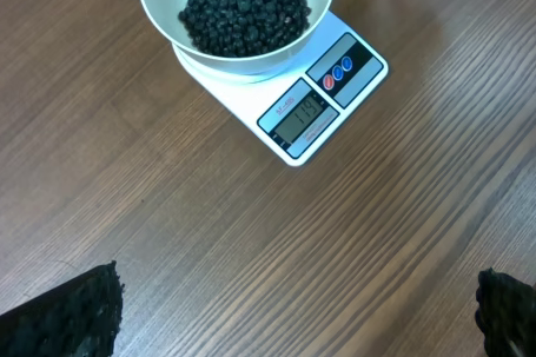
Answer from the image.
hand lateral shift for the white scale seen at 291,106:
0.6 in to the left
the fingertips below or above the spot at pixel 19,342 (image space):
above
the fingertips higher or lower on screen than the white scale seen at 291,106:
lower
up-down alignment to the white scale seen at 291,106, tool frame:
2.1 in down
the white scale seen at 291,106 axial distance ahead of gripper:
11.5 in
